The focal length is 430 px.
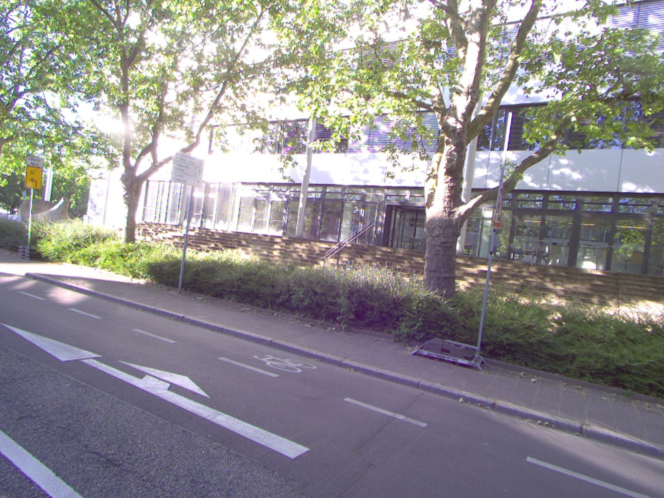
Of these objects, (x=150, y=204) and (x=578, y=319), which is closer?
(x=578, y=319)

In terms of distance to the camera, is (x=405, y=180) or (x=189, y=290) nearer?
(x=189, y=290)

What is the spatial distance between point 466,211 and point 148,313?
269 inches

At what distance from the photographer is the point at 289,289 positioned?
9.72 m

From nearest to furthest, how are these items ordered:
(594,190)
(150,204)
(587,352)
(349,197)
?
(587,352), (594,190), (349,197), (150,204)

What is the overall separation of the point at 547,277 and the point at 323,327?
915 cm

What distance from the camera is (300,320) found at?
9.42 m

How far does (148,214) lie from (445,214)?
1143 inches

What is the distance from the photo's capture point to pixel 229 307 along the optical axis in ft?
33.3

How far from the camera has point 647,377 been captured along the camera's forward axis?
6761 mm

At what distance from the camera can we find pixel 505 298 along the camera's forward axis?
31.4ft

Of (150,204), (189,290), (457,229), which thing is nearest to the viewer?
(457,229)

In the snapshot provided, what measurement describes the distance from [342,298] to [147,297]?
4903mm

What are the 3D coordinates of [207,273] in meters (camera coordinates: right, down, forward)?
(-3.36, 0.63, 11.41)

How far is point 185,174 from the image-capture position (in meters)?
10.8

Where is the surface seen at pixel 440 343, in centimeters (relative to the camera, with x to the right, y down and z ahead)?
(187, 157, 750)

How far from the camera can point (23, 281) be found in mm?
10573

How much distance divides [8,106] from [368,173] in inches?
681

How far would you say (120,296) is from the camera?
996 cm

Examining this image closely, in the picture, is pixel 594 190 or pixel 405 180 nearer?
pixel 594 190

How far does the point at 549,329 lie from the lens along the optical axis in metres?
7.76

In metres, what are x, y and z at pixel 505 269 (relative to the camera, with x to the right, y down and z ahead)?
(5.97, 0.68, 15.21)

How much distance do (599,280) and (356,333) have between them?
941cm
